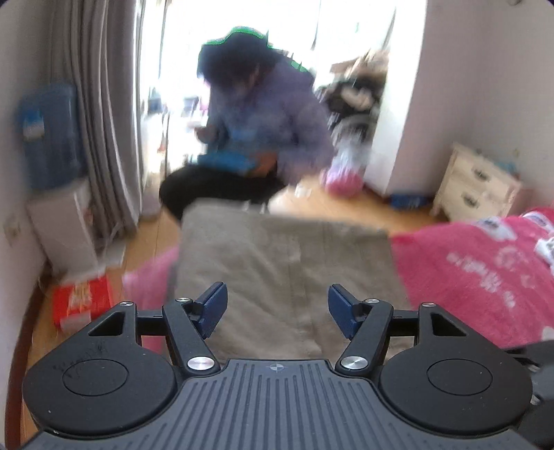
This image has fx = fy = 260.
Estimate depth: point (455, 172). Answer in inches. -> 52.4 inches
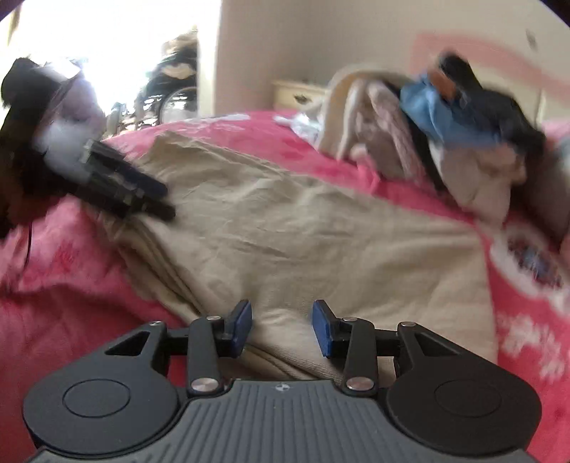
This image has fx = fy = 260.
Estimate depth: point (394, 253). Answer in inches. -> 8.5 inches
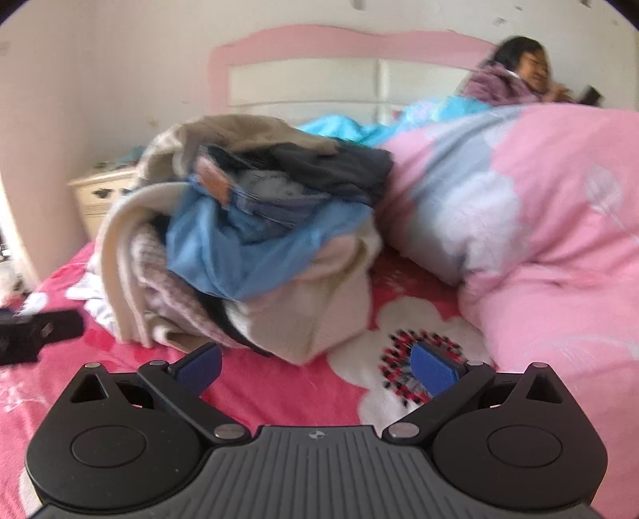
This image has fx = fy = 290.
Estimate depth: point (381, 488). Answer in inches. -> 1.6 inches
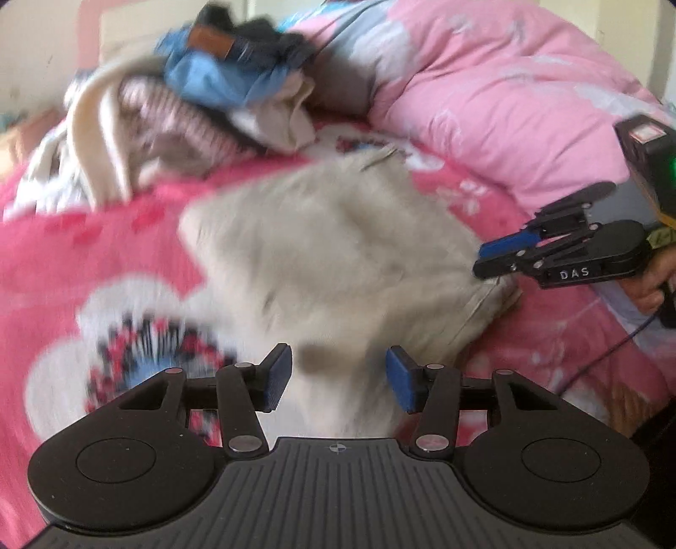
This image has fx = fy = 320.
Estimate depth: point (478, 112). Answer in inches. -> 13.9 inches
